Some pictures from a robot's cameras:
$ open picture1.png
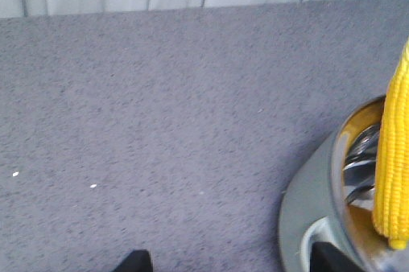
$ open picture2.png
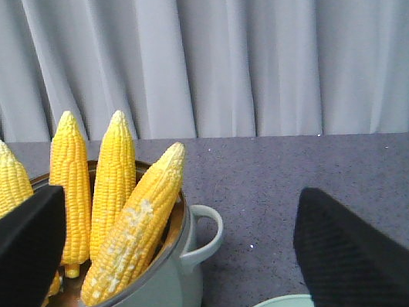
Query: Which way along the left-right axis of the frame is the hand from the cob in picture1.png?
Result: left
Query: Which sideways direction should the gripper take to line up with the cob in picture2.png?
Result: left
